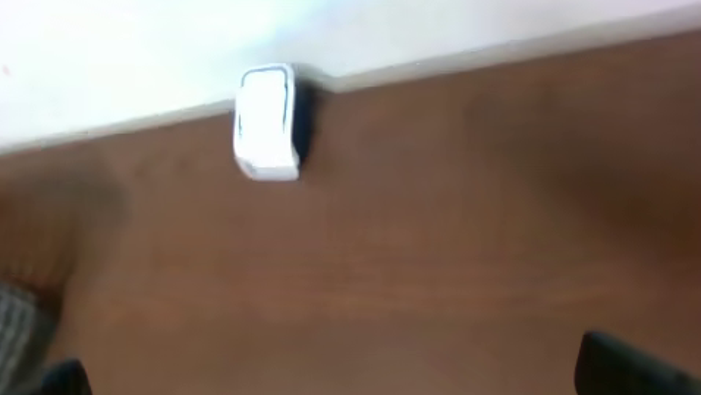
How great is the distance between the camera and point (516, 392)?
0.454 m

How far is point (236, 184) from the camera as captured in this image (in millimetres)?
682

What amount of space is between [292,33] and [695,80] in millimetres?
474

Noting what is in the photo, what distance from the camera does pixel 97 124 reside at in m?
0.845

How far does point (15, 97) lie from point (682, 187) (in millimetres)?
980

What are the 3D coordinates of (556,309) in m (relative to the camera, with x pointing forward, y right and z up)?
(0.480, 0.203, -0.110)

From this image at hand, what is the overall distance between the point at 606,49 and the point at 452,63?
7.21 inches

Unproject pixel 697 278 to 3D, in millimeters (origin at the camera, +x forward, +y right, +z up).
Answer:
(458, 320, -75)

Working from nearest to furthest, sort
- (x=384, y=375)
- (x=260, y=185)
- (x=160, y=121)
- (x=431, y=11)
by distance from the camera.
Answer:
1. (x=384, y=375)
2. (x=431, y=11)
3. (x=260, y=185)
4. (x=160, y=121)

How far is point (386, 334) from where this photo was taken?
1.700ft

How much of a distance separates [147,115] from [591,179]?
68.9 cm

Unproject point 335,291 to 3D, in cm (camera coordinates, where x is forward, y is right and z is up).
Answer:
(55.9, -1.9, -11.1)

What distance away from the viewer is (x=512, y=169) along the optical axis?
0.565 metres

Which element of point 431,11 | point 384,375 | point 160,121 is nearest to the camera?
point 384,375

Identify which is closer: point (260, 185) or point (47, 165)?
point (260, 185)

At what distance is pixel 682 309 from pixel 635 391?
18.01 inches

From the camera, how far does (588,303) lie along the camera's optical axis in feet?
1.555

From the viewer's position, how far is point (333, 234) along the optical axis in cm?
59.6

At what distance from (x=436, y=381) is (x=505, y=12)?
43.4 centimetres

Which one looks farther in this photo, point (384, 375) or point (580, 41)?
point (580, 41)

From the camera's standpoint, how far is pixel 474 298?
50.8 centimetres

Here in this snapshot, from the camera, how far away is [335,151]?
0.656 m
